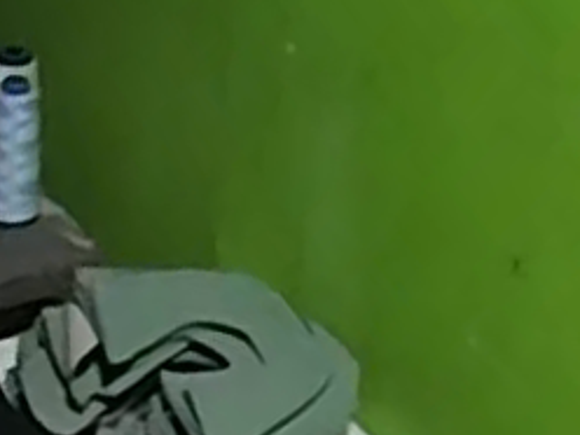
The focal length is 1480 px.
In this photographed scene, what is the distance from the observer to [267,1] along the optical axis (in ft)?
3.174

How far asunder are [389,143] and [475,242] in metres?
0.086

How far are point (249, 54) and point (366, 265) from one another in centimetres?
17.8

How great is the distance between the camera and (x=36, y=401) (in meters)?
0.875

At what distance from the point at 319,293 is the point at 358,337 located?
0.045 m

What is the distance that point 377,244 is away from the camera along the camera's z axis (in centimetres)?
88.3

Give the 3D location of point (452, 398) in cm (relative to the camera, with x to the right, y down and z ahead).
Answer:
(9.2, 10.3, 85.0)

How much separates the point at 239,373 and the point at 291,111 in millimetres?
175

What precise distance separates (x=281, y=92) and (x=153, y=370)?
0.195 metres

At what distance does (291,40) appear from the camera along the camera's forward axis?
3.042 feet

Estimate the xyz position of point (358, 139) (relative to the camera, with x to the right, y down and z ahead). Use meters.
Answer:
(0.041, -0.047, 0.885)

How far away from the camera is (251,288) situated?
951 millimetres

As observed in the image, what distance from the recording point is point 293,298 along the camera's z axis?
94.5 centimetres

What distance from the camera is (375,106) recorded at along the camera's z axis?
87.1 centimetres

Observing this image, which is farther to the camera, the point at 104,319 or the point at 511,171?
the point at 104,319

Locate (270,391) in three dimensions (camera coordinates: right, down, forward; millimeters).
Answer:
(-11, 99, 850)

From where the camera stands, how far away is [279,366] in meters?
0.880

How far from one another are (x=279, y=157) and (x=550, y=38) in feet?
0.782

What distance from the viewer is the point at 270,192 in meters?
0.957
